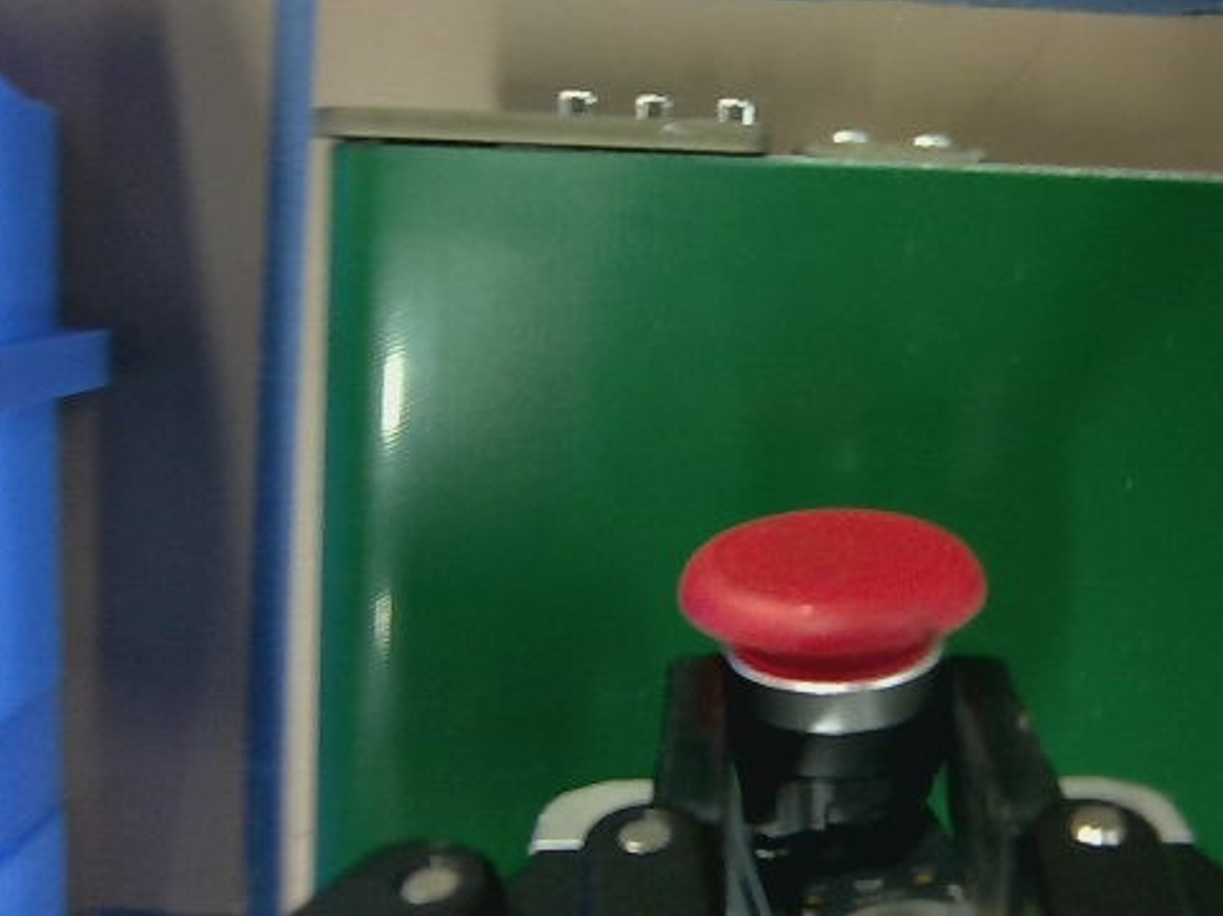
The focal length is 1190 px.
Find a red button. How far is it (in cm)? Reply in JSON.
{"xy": [817, 596], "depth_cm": 14.1}
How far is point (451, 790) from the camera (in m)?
0.220
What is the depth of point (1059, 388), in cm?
21.3
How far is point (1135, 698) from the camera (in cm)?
21.9
